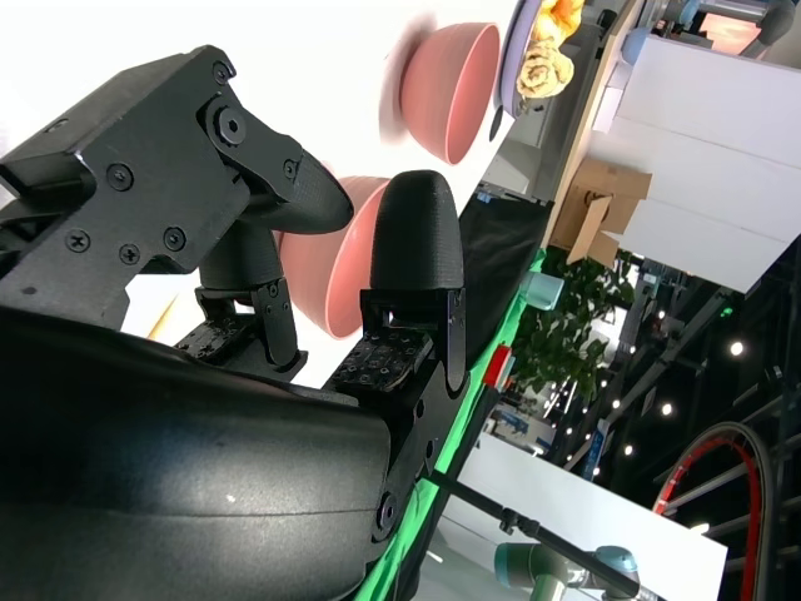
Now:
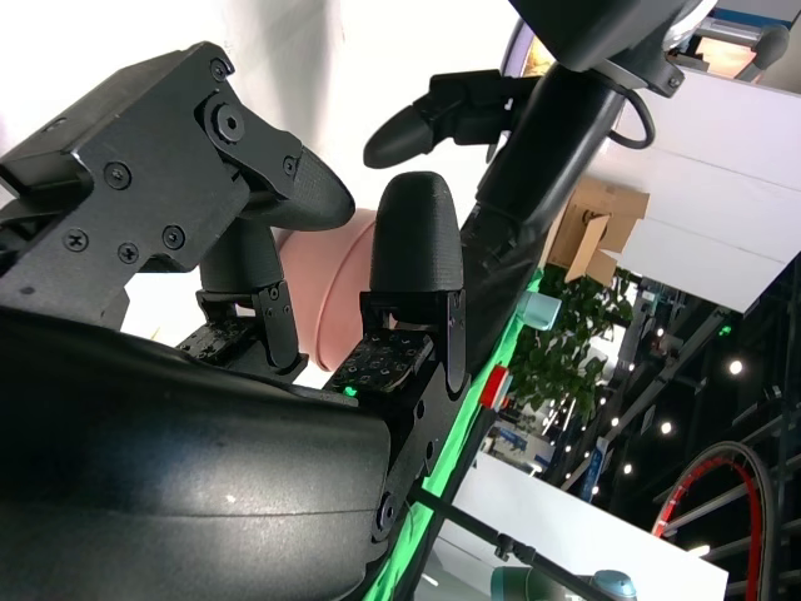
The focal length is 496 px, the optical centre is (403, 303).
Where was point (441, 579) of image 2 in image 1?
[445, 555]
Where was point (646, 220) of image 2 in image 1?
[648, 201]
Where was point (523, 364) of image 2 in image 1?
[525, 347]
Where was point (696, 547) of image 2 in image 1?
[696, 525]
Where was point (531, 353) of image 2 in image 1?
[533, 336]
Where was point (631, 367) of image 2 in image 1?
[632, 349]
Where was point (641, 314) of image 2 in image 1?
[642, 297]
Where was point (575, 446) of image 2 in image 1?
[576, 428]
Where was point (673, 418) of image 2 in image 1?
[674, 400]
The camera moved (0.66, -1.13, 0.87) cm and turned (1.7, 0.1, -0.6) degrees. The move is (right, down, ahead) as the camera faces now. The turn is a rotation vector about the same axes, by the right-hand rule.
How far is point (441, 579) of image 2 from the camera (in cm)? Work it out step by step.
Same point in image 1: (445, 555)
Lens distortion: small
Corrected for the turn = (445, 555) rotated by (-1.7, -0.1, 0.6) degrees = (442, 574)
Parallax in y = 574 - 579 = -5 px, too small to triangulate
Depth ~ 205.6 cm
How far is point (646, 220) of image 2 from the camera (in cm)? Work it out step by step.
Same point in image 1: (648, 201)
Lens distortion: small
Corrected for the turn = (648, 201) rotated by (-1.7, -0.1, 0.6) degrees = (647, 219)
Parallax in x = 647 - 646 = 1 px, too small to triangulate
Depth ~ 222.9 cm
